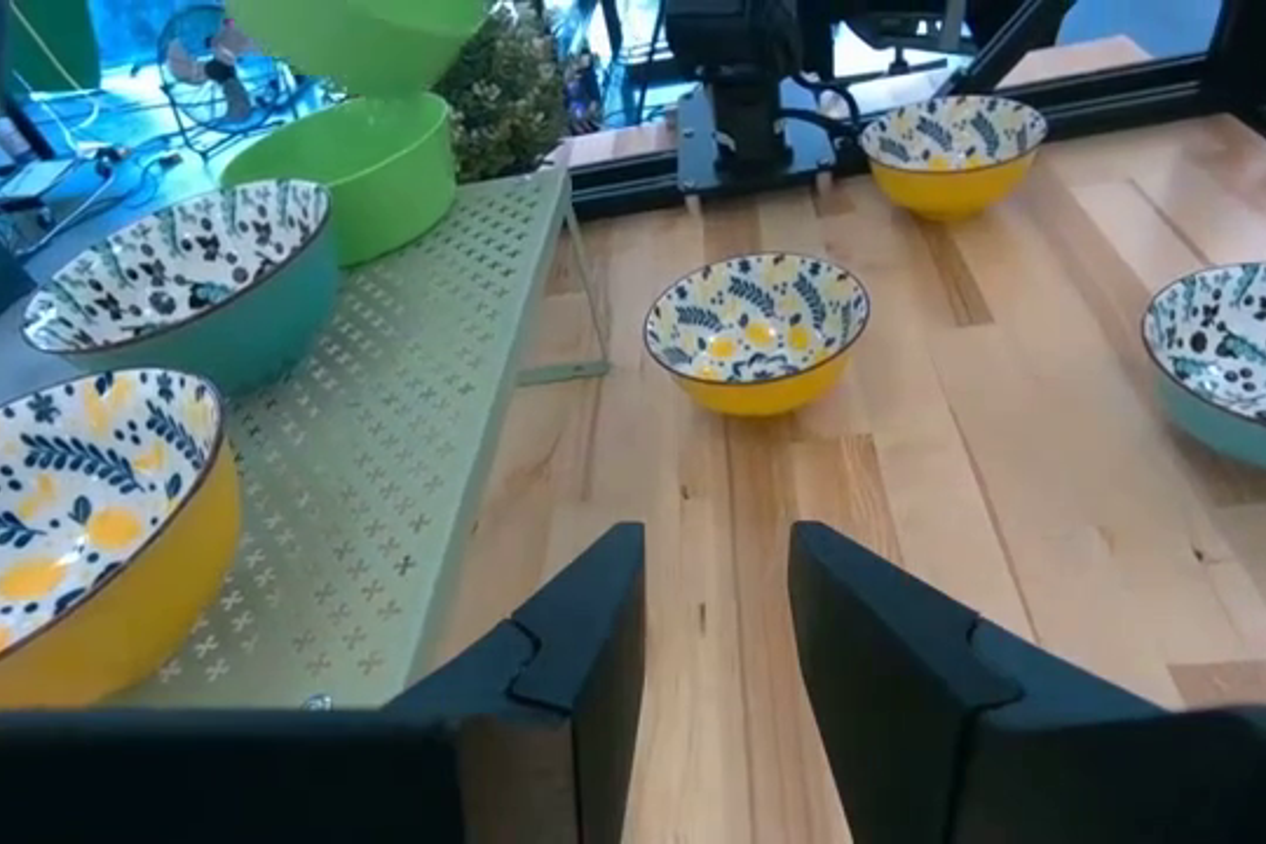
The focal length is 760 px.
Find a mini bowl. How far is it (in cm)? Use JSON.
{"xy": [953, 144], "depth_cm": 57.1}
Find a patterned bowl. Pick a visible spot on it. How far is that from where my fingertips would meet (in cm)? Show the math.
Where the fingertips would meet: at (722, 563), depth ≈ 11.0 cm
Patterned bowl: at (249, 289), depth ≈ 26.3 cm
Ahead = object depth - fingertip depth = 26.3 - 11.0 = 15.3 cm
Right of the fingertips ≈ -15.0 cm
Down from the fingertips ≈ -6.8 cm
Total distance = √(ahead² + right² + down²) = √(15.3² + (-15.0)² + (-6.8)²) = 22.5 cm
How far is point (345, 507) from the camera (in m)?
0.249
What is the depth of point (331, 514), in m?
0.247
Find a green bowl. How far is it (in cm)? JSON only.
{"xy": [383, 212], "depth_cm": 35.6}
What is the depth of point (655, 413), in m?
0.456
